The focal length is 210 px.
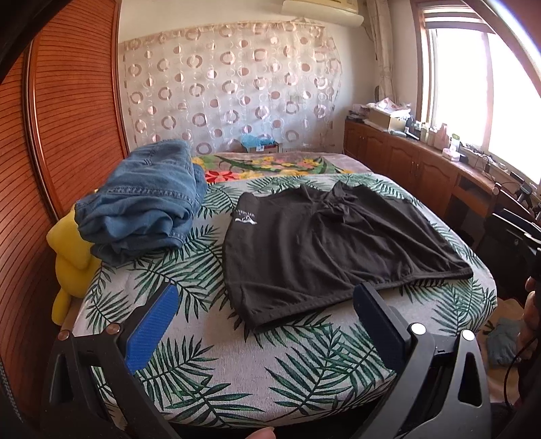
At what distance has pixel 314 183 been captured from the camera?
437 millimetres

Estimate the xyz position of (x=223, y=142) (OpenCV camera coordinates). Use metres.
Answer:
(-0.387, -0.781, 1.770)

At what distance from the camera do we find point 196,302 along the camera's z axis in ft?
0.663

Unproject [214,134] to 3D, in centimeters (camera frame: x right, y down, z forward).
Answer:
(-45.9, -84.3, 171.6)

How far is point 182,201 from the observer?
25.5cm

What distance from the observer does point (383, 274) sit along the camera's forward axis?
0.716 feet

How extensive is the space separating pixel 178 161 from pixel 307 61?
186.4 centimetres

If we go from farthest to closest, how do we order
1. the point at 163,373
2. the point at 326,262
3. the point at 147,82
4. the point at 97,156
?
the point at 147,82
the point at 97,156
the point at 326,262
the point at 163,373

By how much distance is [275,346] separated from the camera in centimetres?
16.5

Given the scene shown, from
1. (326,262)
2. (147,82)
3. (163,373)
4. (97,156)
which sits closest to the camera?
(163,373)

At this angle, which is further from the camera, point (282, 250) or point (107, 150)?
point (107, 150)

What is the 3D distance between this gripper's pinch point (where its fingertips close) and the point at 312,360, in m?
0.091

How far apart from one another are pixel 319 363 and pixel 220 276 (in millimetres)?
144

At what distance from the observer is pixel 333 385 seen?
130 mm

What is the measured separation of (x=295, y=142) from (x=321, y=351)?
193.8 centimetres

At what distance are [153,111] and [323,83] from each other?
158.4cm

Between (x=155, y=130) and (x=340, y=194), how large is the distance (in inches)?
73.85

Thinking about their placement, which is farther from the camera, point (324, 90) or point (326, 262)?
point (324, 90)

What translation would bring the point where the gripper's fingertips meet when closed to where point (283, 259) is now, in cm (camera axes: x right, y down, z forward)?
(2.1, 0.2, 11.2)

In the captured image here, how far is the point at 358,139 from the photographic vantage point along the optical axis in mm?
1680

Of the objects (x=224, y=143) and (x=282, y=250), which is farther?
(x=224, y=143)

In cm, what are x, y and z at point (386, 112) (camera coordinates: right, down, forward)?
(96.2, -92.4, 128.3)

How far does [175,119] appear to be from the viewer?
1.573 meters

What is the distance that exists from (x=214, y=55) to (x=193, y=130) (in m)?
0.733

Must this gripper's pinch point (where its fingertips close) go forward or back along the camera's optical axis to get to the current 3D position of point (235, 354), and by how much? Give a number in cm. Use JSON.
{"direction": "forward", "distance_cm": 2.7}

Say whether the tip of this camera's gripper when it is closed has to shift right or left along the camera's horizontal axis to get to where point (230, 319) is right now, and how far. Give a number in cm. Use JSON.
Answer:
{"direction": "left", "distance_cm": 3.4}

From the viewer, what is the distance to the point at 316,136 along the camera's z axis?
6.022 feet
